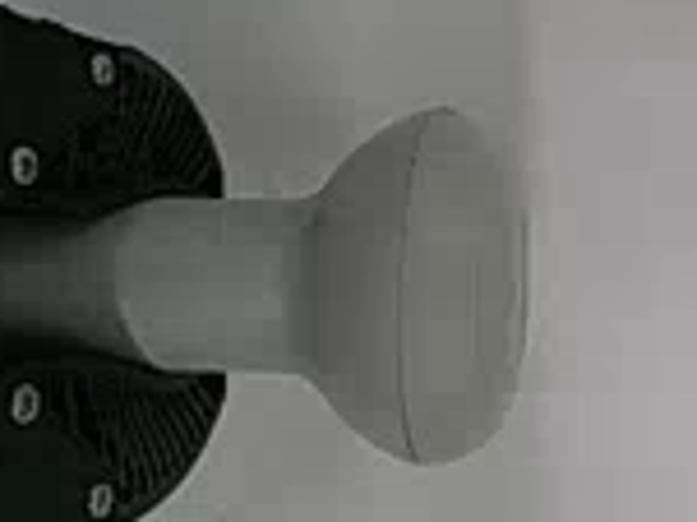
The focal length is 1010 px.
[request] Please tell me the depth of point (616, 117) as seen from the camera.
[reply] About 289 millimetres.
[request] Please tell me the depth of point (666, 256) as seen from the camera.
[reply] About 297 millimetres.
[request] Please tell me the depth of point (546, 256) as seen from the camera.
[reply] About 287 millimetres.
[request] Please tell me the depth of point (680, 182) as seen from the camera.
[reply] About 296 millimetres.
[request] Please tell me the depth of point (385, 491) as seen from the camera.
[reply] About 280 millimetres.
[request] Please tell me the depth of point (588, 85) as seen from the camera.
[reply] About 286 millimetres.
